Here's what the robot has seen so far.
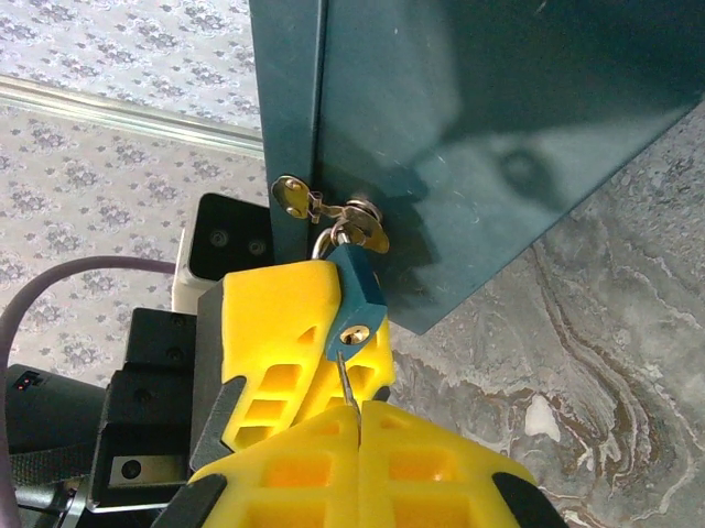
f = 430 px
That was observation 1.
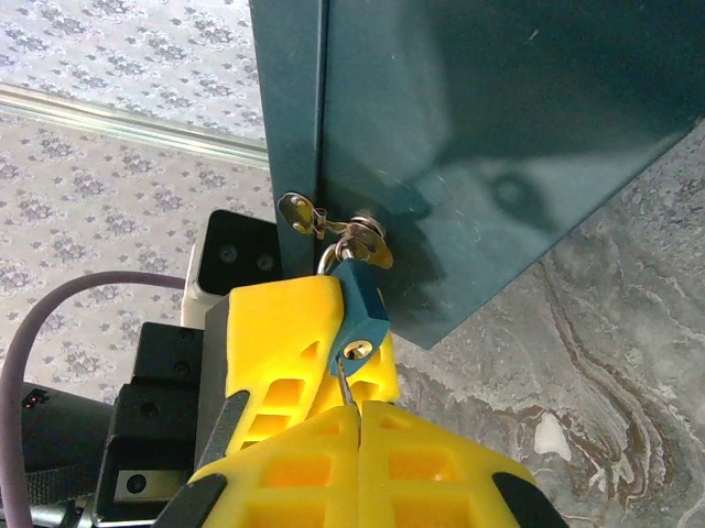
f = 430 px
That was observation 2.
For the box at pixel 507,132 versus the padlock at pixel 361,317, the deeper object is the padlock.
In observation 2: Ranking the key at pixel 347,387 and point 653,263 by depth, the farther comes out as point 653,263.
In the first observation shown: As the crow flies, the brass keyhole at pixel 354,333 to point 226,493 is 62 mm.
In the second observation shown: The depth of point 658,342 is 141 mm.
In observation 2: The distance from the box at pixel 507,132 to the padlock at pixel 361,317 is 56 mm.
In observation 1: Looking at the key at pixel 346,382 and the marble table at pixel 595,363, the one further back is the marble table.
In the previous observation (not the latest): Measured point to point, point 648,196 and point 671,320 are 44 mm apart.
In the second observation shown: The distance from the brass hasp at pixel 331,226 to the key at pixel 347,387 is 47 mm.
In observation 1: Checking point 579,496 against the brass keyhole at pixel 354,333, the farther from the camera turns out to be point 579,496.
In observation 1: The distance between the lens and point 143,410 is 148 mm.
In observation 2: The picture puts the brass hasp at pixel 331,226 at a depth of 129 mm.
